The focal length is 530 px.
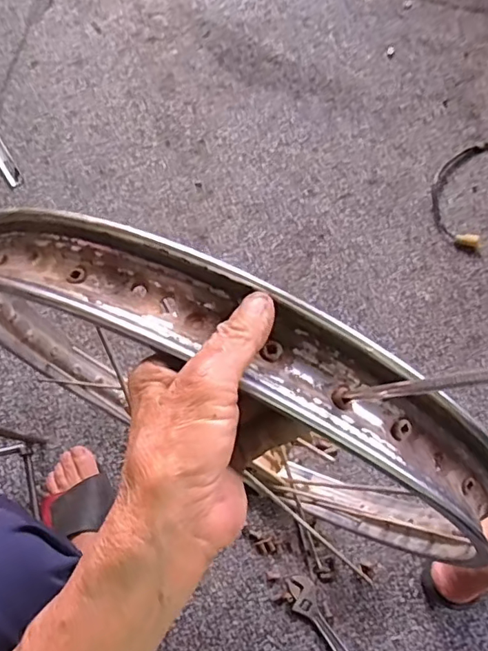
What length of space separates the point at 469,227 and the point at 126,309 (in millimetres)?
694

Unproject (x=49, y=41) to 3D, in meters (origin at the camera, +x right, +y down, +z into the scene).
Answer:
(-0.301, -0.420, 0.901)

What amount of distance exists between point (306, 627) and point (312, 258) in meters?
0.502

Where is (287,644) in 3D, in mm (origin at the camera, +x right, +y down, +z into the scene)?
(55, 405, 617)

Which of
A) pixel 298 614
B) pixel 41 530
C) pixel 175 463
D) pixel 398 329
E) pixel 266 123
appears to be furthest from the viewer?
pixel 266 123

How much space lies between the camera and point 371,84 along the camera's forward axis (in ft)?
2.998

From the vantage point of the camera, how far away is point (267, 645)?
2.018 feet

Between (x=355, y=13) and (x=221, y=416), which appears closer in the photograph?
(x=221, y=416)

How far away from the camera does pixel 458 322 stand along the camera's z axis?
0.781 m

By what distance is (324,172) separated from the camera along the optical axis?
0.853 meters

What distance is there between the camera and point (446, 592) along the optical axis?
58.6 cm

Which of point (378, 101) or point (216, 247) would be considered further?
point (378, 101)

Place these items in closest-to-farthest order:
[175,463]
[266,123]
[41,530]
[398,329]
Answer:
[175,463]
[41,530]
[398,329]
[266,123]

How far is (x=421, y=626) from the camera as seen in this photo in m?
0.639

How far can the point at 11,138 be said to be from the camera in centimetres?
83.6

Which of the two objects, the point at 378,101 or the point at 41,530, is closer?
the point at 41,530

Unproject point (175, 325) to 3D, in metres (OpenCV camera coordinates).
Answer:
(-0.034, 0.003, 0.264)

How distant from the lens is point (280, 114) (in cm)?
88.3

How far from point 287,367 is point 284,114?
0.701 meters

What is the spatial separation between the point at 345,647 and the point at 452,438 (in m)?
0.479

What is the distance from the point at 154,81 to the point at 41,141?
0.640 ft

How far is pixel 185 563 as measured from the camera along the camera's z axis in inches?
8.12
